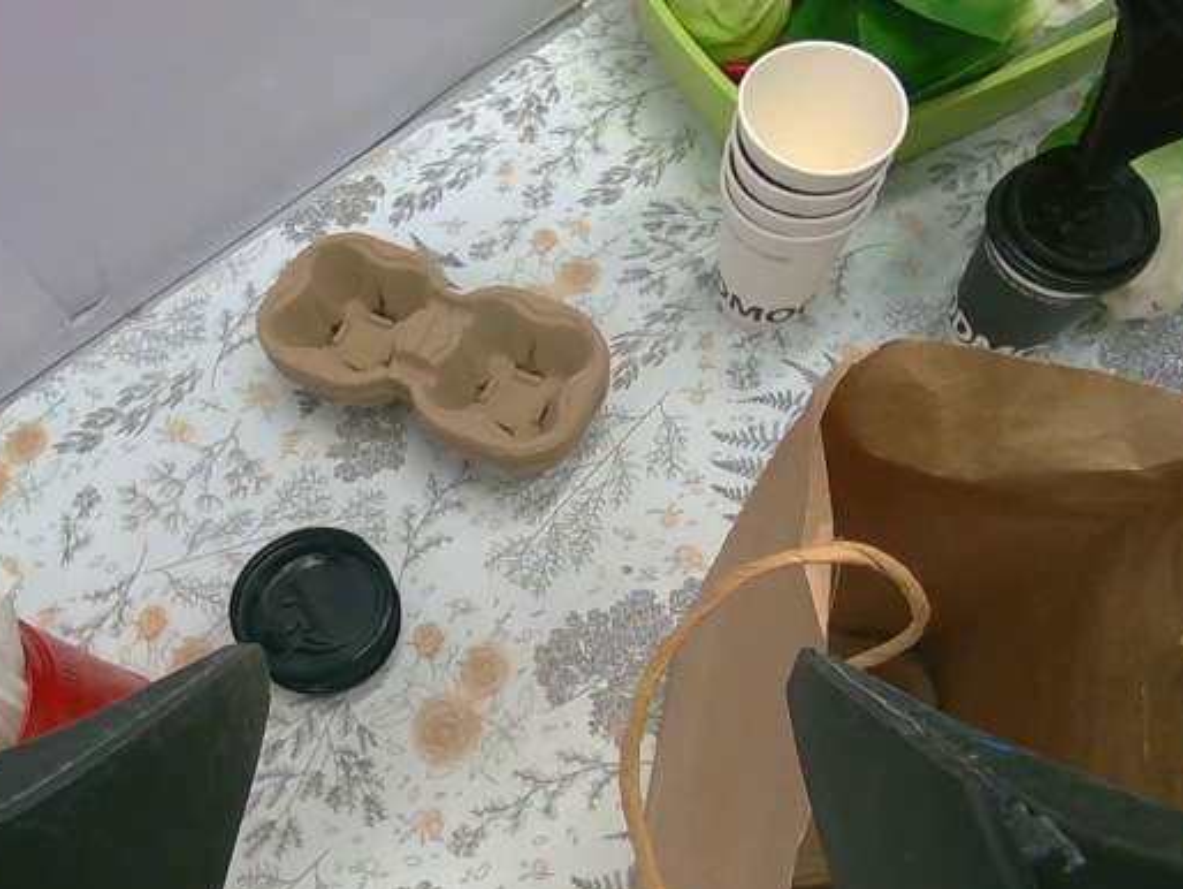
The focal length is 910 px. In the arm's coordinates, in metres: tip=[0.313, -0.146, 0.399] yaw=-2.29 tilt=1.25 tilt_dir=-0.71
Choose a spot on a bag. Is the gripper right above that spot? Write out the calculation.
Bag: pixel (1085, 519)
Where the gripper would land: (554, 842)
Error right in the picture ≈ 0.176 m
Error up in the picture ≈ 0.084 m
Picture right, in the arm's axes = (cos(yaw), sin(yaw)) = (cos(-2.29), sin(-2.29)) = (-0.659, -0.752)
Picture up, in the arm's axes = (-sin(yaw), cos(yaw)) = (0.752, -0.659)
Move = error right · picture right + error up · picture up = 0.176 · (-0.659, -0.752) + 0.084 · (0.752, -0.659) = (-0.053, -0.188) m
Goal = tip + move = (0.313, -0.146) + (-0.053, -0.188) = (0.260, -0.334) m
Length of the move = √((-0.053)² + (-0.188)²) = 0.195 m
Lined up (within 0.02 m)? 0.195 ≥ 0.02, so no
